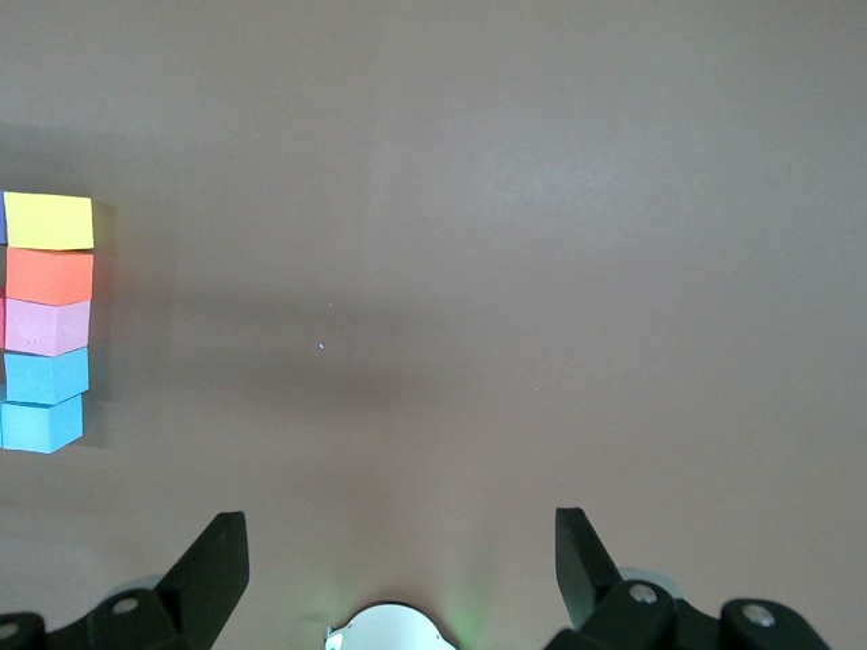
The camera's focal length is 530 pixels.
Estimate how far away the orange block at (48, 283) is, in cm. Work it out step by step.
True span ~ 6.2 cm
Endpoints: (47, 303), (50, 251)
Span in the image = sqrt((50 - 47)**2 + (303 - 251)**2) = 52 px
Depth = focal length * true span / span in the image = 530 * 6.2 / 52 = 63.2 cm
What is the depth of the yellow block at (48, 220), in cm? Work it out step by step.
True span ~ 6.1 cm
Endpoints: (48, 195), (48, 249)
Span in the image = 249 - 195 = 54 px
Depth = focal length * true span / span in the image = 530 * 6.1 / 54 = 59.9 cm
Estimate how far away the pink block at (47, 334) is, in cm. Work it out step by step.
True span ~ 5.9 cm
Endpoints: (47, 355), (48, 306)
Span in the image = sqrt((48 - 47)**2 + (355 - 306)**2) = 49 px
Depth = focal length * true span / span in the image = 530 * 5.9 / 49 = 63.8 cm
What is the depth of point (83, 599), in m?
0.763
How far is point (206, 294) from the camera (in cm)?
66.8
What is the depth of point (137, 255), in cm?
66.1
